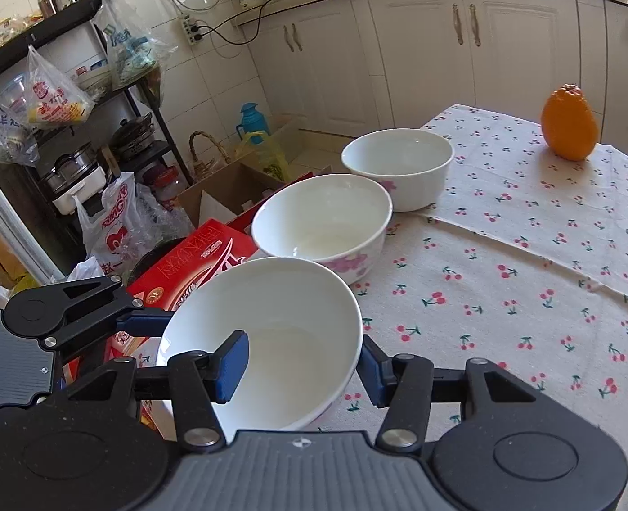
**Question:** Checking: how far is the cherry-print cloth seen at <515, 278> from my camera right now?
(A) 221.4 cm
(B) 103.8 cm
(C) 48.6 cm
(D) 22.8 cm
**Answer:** D

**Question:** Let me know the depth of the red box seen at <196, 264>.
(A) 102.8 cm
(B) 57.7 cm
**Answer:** B

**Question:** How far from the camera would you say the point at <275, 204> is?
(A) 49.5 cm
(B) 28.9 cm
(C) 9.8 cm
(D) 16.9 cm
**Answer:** B

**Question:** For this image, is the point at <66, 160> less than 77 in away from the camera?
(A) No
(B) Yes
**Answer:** B

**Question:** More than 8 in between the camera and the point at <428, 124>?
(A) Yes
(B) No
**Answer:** A

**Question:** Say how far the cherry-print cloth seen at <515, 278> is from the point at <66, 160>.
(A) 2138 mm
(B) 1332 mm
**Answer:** B

